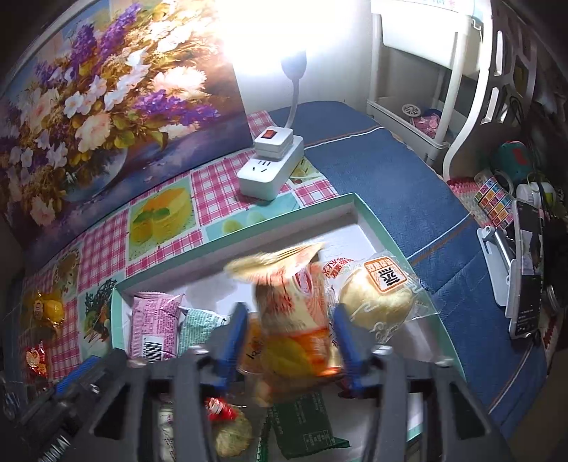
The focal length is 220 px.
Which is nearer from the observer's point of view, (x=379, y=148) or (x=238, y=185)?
(x=238, y=185)

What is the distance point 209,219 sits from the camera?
0.845 feet

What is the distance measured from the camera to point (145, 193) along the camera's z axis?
1.004 ft

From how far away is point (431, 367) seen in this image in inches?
2.51

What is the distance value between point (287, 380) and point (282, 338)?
0.024 m

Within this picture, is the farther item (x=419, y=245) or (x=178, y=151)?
(x=178, y=151)

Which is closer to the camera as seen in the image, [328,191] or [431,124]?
[328,191]

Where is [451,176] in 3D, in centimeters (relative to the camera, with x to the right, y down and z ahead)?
(26.6, -12.1, 26.8)

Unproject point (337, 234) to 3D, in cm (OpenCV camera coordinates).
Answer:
(5.3, -1.6, 22.9)

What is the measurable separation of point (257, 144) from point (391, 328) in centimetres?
24.3

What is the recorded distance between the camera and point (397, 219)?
0.236 meters

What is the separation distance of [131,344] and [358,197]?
26.5 cm

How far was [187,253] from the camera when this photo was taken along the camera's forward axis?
0.663 feet

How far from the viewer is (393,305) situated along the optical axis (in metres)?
0.128

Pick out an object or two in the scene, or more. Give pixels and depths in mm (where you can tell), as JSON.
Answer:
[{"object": "flower painting", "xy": [107, 100]}, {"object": "teal-rimmed box", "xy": [248, 235], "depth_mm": 214}, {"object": "dark green packet", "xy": [305, 426], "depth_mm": 119}, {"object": "red-wrapped snack", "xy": [220, 409]}, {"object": "white power strip", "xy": [269, 170], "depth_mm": 248}]

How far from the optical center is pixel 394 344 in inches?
6.54

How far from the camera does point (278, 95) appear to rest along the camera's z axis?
0.382 metres

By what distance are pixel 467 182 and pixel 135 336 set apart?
0.505 m
